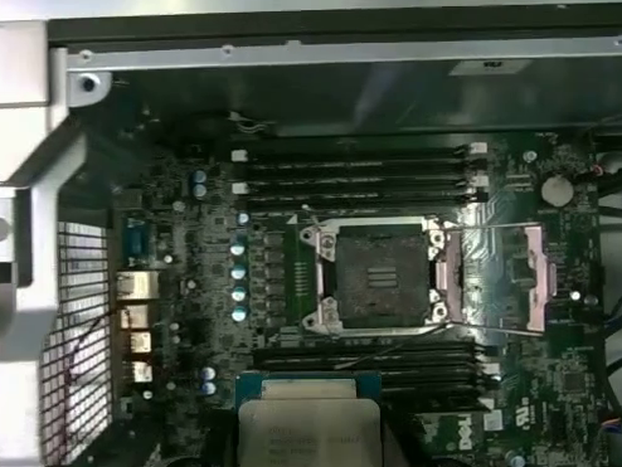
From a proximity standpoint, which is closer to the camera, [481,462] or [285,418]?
[285,418]

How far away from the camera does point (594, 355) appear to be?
13.02 inches

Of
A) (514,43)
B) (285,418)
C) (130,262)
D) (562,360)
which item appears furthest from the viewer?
(562,360)

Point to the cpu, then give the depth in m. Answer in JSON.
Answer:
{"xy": [306, 451], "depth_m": 0.148}

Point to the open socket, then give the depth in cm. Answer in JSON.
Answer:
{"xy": [380, 277], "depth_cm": 32.1}

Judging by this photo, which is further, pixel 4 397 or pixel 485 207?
pixel 485 207

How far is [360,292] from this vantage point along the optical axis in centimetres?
32.0

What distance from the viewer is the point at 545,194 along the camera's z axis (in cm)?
32.7

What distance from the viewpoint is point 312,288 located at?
321 millimetres

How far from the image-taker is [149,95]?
19.8cm

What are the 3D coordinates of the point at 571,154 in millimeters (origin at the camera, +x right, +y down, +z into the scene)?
(169, -52, 335)

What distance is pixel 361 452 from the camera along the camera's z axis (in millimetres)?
149

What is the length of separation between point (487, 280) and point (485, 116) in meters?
0.104

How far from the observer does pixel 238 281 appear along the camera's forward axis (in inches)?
12.56

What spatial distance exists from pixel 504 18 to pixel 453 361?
0.703 ft

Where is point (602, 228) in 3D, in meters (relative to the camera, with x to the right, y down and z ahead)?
(0.198, -0.003, 0.350)

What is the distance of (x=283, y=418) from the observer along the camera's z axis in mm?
148

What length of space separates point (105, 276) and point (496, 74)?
0.227 metres

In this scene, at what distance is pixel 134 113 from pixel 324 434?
0.563ft
